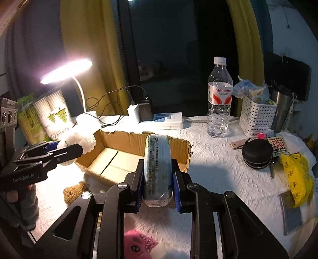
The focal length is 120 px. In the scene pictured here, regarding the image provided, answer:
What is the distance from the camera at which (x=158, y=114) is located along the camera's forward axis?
17.50 inches

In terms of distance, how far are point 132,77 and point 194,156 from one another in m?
0.63

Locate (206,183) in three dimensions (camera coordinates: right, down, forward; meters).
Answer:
(0.101, 0.109, 0.222)

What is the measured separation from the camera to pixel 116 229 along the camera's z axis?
0.139 ft

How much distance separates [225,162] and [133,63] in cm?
71.4

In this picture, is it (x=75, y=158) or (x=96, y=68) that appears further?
(x=96, y=68)

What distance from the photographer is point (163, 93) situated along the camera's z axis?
0.76m

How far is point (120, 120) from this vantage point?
0.49 metres

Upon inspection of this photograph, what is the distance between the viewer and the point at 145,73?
27.98 inches

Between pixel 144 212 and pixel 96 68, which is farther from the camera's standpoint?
pixel 96 68

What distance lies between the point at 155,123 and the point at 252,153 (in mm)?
301

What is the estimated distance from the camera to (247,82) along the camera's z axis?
285 millimetres

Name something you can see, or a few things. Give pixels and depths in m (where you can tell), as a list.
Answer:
- pink plush (139, 243)
- water bottle (219, 99)
- wrapped tissue pack (158, 165): 0.101 m

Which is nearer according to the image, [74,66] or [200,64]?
[74,66]

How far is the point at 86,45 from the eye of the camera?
0.39 m

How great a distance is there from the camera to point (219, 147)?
300 millimetres

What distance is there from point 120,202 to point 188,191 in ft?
0.15

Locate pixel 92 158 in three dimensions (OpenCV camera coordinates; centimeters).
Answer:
(-18.4, 7.9, 31.1)
